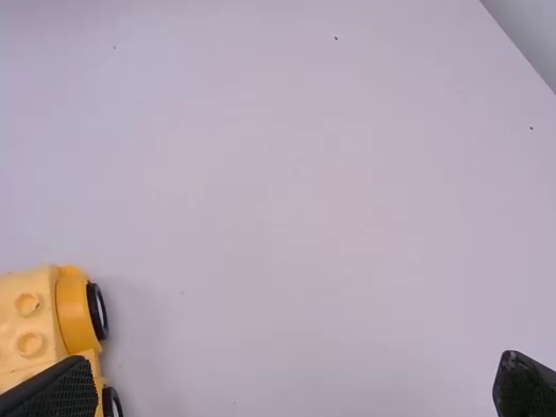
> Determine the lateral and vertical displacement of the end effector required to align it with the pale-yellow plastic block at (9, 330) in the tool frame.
You'd move 108 millimeters to the left and 33 millimeters down.
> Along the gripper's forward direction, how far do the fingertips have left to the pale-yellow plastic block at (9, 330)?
Looks like 54 millimeters.
